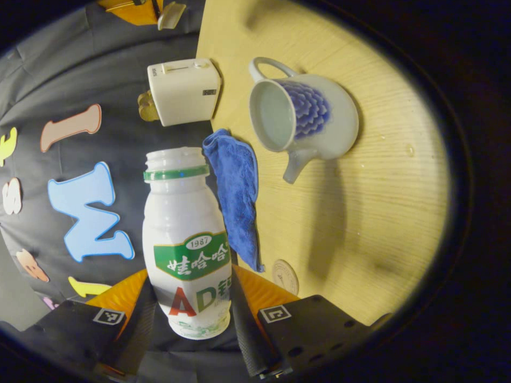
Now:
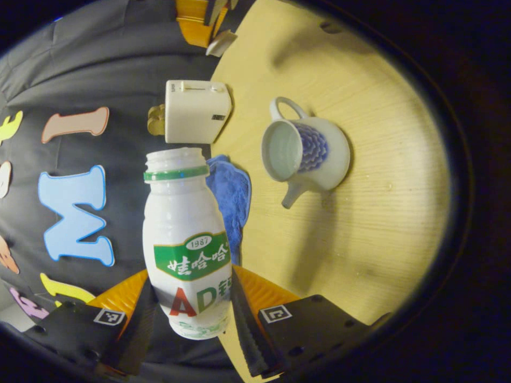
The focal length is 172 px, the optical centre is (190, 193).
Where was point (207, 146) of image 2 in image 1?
[207, 122]
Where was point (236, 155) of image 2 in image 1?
[236, 128]
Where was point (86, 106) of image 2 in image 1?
[76, 107]
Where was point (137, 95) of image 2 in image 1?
[125, 86]
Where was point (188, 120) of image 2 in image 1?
[179, 100]
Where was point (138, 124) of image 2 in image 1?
[131, 114]
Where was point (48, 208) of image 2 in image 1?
[63, 213]
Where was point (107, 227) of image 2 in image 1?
[122, 221]
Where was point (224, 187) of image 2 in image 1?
[229, 161]
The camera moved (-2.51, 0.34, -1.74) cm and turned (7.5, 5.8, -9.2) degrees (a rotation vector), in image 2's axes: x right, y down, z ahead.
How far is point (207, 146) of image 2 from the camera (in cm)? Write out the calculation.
Same point in image 1: (207, 122)
Lens distortion: too large to triangulate
Depth: about 61.3 cm
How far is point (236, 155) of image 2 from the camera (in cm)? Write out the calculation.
Same point in image 1: (236, 128)
Lens distortion: too large to triangulate
Depth: about 42.3 cm
